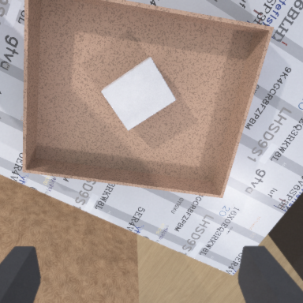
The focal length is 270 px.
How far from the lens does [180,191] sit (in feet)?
1.114

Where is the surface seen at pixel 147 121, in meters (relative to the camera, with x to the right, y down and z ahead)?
(-0.006, -0.038, 0.345)

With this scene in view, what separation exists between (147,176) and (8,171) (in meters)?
0.189

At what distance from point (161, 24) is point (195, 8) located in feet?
0.138

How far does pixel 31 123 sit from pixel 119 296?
0.584 m

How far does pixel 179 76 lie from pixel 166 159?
0.109 m

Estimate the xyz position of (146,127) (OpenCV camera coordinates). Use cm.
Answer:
(-0.7, -3.1, 34.7)

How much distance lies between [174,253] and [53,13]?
4.974 feet

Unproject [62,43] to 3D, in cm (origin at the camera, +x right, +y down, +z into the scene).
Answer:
(-10.3, -12.5, 30.5)

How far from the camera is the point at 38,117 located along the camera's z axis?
0.332m

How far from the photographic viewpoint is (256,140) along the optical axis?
367 mm

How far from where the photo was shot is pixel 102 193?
0.379m

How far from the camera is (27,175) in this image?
0.362 meters

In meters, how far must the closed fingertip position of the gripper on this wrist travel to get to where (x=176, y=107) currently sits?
0.267

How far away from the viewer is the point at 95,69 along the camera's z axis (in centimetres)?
31.8

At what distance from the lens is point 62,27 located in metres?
0.300

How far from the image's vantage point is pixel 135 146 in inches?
13.98

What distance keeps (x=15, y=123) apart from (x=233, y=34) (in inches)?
11.23

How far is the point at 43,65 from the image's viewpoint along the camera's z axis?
1.025 feet
